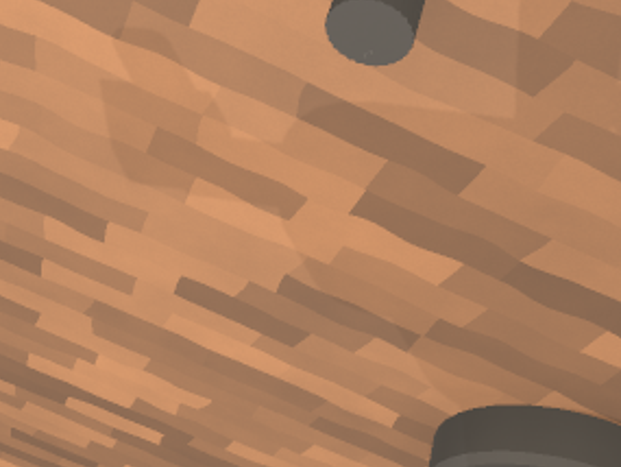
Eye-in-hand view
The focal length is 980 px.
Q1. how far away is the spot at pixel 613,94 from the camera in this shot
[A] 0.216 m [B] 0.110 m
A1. A

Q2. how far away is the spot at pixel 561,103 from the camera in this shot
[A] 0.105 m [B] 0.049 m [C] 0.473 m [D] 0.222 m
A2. D

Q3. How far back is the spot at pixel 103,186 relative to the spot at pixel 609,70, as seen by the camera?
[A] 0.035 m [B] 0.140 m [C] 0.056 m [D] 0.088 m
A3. D

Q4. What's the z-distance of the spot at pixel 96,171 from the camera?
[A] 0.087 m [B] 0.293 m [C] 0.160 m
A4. B

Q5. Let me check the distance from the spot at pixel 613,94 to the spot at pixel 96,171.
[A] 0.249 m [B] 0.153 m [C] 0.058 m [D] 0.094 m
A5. B

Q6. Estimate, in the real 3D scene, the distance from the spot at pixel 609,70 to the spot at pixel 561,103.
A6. 0.015 m

